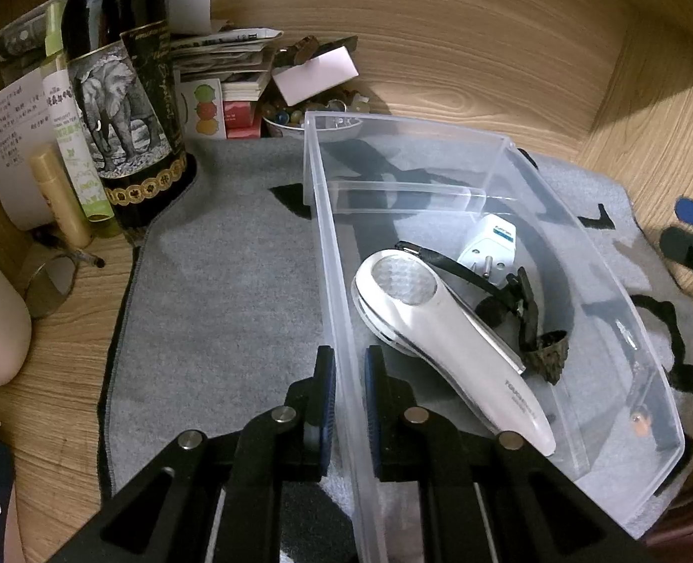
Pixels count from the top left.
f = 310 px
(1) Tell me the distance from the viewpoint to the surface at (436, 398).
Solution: approximately 0.151 metres
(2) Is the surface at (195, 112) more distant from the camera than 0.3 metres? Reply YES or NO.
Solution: NO
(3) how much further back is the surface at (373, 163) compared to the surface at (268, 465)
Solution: approximately 0.153 metres
